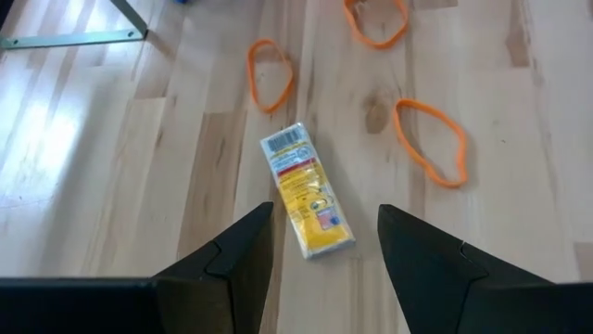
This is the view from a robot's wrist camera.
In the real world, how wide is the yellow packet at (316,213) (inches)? 1.3
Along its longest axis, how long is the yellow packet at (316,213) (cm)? 9.5
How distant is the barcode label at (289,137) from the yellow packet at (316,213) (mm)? 62
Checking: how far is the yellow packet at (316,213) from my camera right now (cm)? 20.8
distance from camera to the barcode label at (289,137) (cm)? 23.0
